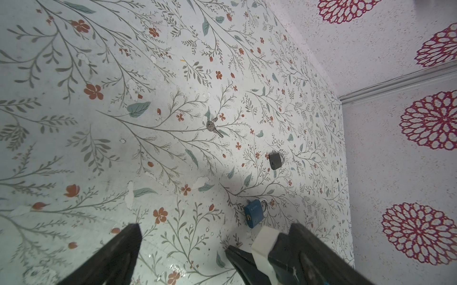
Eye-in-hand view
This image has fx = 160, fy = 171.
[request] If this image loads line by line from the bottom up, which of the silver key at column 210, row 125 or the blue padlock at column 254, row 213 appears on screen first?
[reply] the blue padlock
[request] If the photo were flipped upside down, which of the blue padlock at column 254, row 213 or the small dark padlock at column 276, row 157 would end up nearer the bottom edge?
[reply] the small dark padlock
